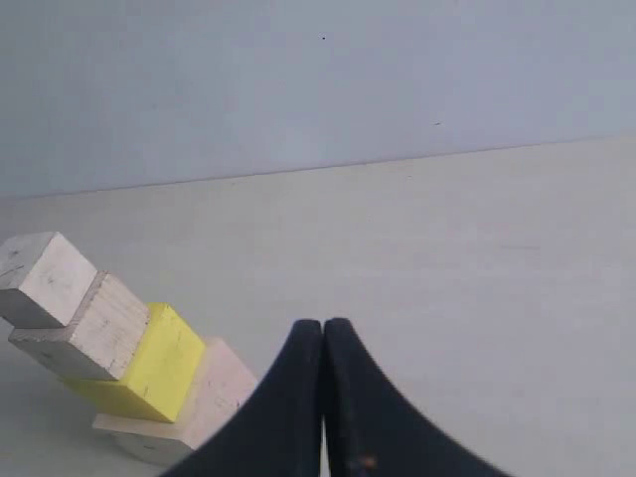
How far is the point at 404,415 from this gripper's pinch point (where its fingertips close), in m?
0.046

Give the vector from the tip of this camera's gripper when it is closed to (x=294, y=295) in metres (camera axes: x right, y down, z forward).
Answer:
(-0.023, 0.044, 0.370)

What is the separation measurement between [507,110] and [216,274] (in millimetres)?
358

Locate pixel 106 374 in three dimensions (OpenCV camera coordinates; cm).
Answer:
(-12.6, 9.3, 29.7)

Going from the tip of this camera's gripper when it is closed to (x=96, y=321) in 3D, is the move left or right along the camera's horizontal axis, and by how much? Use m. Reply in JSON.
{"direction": "left", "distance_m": 0.130}

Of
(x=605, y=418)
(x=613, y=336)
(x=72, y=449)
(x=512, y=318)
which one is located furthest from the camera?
(x=72, y=449)

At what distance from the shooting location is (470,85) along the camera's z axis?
50.1 cm

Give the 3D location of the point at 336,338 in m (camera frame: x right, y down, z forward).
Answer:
(0.004, 0.025, 0.104)

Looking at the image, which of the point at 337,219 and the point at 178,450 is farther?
the point at 337,219

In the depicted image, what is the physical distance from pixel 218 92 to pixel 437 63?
0.820 feet

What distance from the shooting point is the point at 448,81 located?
502 mm

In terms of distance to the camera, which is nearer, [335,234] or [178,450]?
[178,450]

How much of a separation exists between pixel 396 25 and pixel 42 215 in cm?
60.3

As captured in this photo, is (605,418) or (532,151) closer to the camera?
(605,418)

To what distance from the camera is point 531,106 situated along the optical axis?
1.650 feet

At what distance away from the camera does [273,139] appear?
60.9 centimetres

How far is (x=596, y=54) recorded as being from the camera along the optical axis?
450 mm

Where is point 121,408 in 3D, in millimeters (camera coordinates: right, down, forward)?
(-134, 132, 342)

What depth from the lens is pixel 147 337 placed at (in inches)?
12.75

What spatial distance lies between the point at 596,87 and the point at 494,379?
298 millimetres

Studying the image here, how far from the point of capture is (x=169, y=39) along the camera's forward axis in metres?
0.536

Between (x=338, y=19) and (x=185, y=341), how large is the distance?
32.9 centimetres

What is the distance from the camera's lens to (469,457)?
0.212 ft

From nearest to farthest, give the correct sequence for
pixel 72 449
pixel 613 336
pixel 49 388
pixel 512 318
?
pixel 613 336, pixel 512 318, pixel 72 449, pixel 49 388

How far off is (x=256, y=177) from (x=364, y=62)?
0.728ft

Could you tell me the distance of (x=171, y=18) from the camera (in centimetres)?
51.6

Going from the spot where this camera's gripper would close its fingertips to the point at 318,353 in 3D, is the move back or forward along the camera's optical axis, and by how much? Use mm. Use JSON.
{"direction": "back", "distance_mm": 22}
